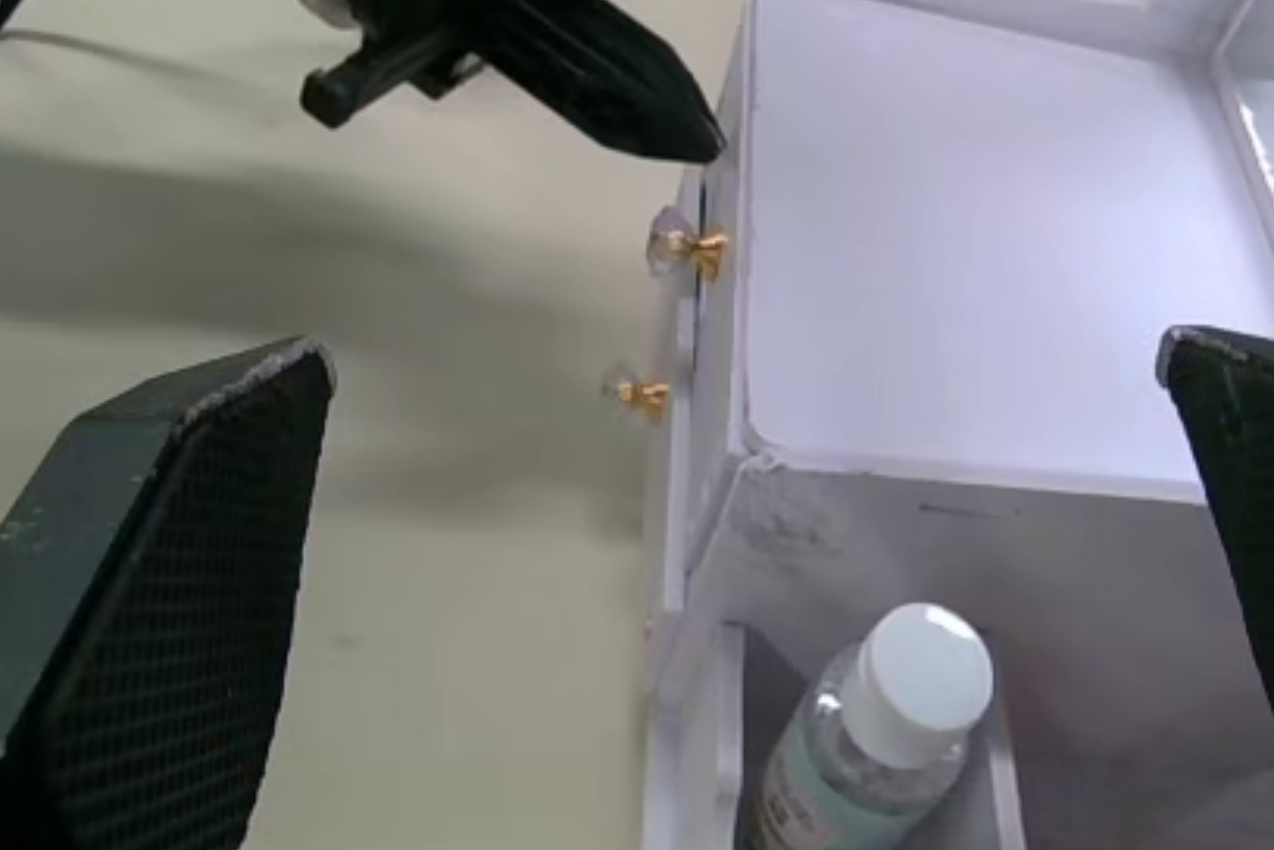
> The arm nudges the gold knob directly toward the bottle @ (x=875, y=742). In which image direction does the gold knob move, left or right?
Right.
> Taking x to grow rightward, would the offset dx = x_centre - x_object for the white cap @ (x=916, y=685) be negative or positive?
Negative.
> For the slowest grab of the white cap @ (x=916, y=685), should the gripper parked at the right or left edge of the picture be used?
Left.
> To keep a tool well away from the bottle @ (x=875, y=742), on which side of the gold knob should it wait, right or left in the image?
Left.
> First claim: the gold knob is not nearer the camera than the bottle @ (x=875, y=742). Second claim: the bottle @ (x=875, y=742) is not nearer the camera than the gold knob. Which is accurate, the first claim or the second claim?
The first claim.
